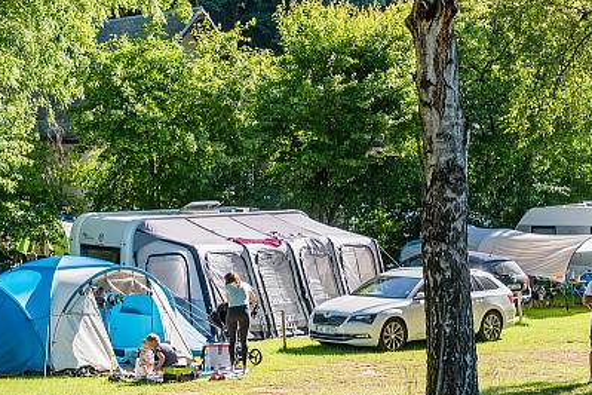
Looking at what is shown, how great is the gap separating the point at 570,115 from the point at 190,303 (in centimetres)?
811

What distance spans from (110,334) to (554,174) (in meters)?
21.2

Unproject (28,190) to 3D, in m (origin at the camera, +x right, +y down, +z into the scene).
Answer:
(-5.53, -0.13, 24.58)

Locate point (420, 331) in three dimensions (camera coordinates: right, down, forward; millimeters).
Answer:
(2420, 2614, 22233)

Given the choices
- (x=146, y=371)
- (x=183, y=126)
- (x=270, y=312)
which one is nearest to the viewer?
(x=146, y=371)

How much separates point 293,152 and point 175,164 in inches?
139

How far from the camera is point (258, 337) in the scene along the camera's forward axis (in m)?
23.6

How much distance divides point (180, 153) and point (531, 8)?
1356cm

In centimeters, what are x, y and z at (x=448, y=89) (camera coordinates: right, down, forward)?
(158, -112, 1185)

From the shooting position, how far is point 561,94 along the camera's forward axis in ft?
57.3

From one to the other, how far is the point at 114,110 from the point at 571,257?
12.5m

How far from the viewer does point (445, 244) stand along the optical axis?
11829 millimetres

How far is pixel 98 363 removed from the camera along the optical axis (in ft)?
62.1

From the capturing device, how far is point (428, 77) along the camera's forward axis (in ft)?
39.0

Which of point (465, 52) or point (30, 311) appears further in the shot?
point (465, 52)

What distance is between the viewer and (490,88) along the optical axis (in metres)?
35.0

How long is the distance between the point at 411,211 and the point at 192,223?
37.8 feet

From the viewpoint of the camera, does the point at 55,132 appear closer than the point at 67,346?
No

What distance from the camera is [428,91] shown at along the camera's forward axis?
39.0 ft

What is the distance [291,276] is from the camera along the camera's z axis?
24530mm

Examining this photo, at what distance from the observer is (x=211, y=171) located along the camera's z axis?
2955 cm

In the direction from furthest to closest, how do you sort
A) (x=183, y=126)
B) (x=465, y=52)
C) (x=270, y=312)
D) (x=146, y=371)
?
(x=465, y=52) > (x=183, y=126) > (x=270, y=312) > (x=146, y=371)

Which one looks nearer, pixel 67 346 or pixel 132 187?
pixel 67 346
